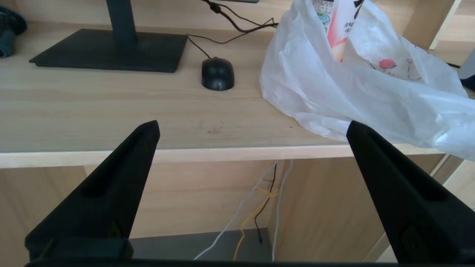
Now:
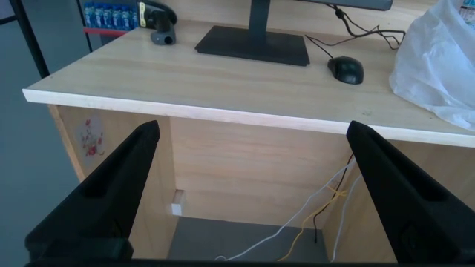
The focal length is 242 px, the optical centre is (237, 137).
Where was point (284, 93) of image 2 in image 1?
[118, 113]
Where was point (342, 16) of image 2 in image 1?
[220, 11]
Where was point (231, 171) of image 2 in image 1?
[158, 184]
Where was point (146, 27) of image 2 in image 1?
out of view
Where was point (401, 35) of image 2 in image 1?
hidden
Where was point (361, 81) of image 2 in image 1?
[231, 86]
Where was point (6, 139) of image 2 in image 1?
out of view
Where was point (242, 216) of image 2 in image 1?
[182, 228]
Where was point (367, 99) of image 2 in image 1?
[226, 110]
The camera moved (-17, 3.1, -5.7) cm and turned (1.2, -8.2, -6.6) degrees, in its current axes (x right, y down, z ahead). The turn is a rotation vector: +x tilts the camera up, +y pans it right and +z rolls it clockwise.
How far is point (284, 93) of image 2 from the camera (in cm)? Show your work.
Match in image 1: (118, 113)
Lens distortion: small
Without the rotation = (118, 113) rotated by (-1.2, 8.2, 6.6) degrees = (162, 108)
Shift in x = 162 - 284 = -122 px
Pixels from centre = 162 - 237 = -75 px
Depth = (focal length × move right - pixels from centre × move ahead) / shift = (242 × (-17) - (-75) × (-5.7)) / (-122) = (-4114 - 427.5) / (-122) = -4541.5 / (-122) = 37.2 cm
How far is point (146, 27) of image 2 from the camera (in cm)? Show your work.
Match in image 1: out of view, so can't triangulate
Depth ≈ 57.2 cm
